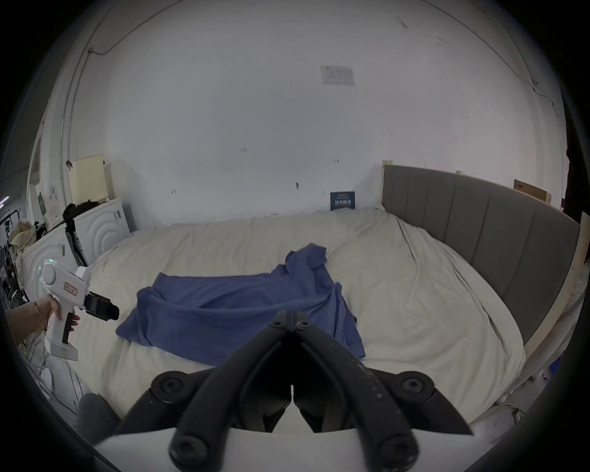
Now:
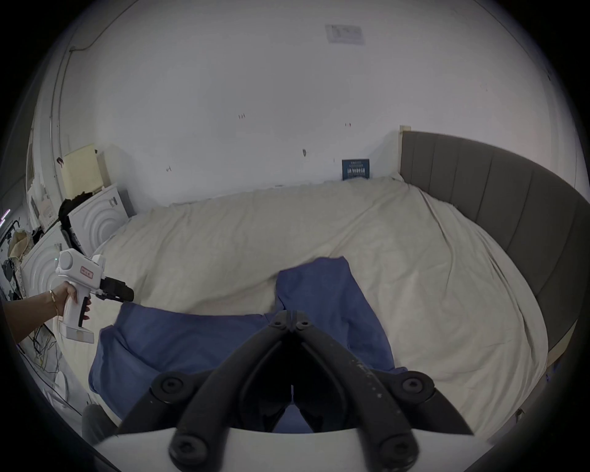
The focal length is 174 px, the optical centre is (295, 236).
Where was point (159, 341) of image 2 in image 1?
[173, 333]
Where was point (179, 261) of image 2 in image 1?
[188, 273]
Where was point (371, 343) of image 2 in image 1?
[344, 331]
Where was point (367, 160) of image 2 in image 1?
[353, 193]
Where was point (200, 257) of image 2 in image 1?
[207, 270]
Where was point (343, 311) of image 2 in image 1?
[323, 309]
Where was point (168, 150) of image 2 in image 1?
[174, 173]
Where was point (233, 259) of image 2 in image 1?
[236, 273]
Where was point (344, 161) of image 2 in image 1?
[332, 193]
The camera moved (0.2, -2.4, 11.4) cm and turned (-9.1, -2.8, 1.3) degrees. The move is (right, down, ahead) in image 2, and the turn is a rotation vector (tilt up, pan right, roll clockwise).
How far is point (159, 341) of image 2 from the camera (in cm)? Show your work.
Same point in image 1: (173, 333)
Lens distortion: too large to triangulate
Estimated depth: about 23.3 cm
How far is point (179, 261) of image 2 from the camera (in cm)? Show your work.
Same point in image 1: (188, 273)
Lens distortion: too large to triangulate
Estimated depth: about 45.4 cm
